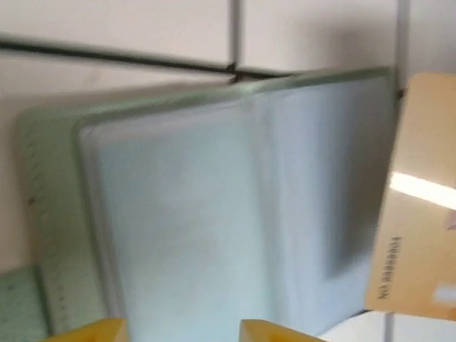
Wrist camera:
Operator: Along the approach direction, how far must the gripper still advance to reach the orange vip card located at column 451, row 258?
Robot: 53 mm
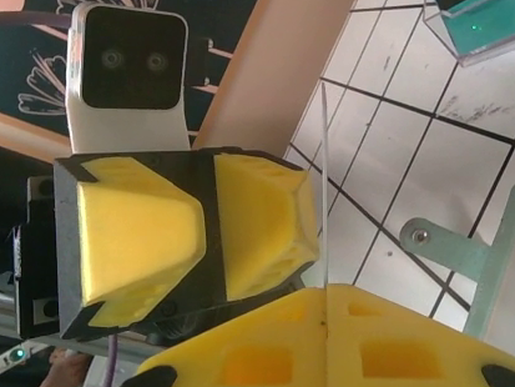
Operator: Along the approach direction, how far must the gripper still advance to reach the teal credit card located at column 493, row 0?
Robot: 263 mm
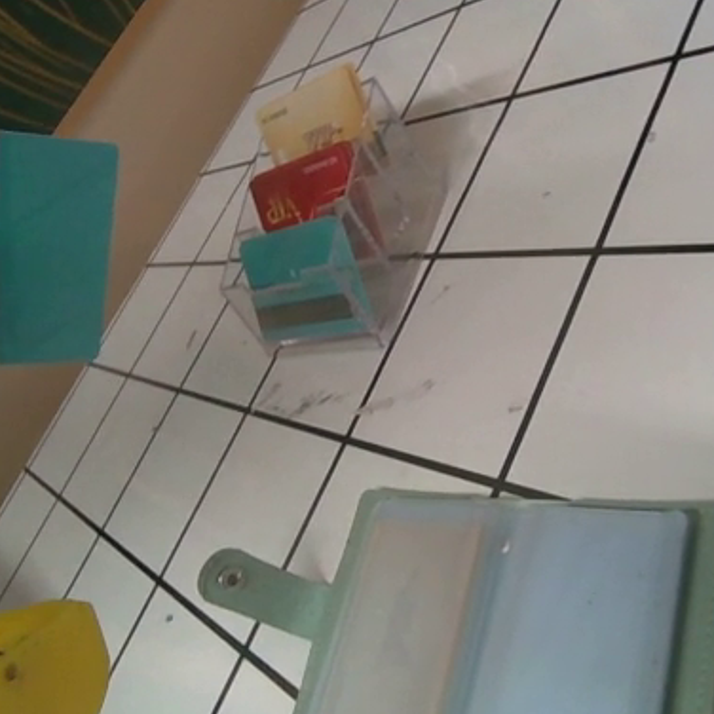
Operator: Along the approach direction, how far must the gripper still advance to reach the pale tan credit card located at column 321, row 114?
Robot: 338 mm
